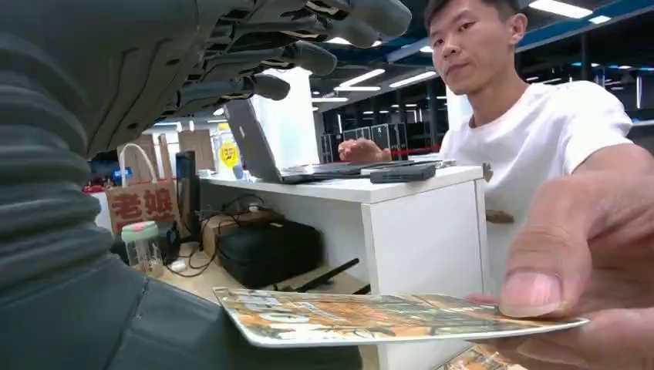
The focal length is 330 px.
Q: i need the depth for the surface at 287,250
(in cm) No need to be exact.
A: 74
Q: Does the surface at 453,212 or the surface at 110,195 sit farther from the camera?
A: surface at 110,195
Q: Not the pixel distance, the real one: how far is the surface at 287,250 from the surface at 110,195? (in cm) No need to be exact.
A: 78
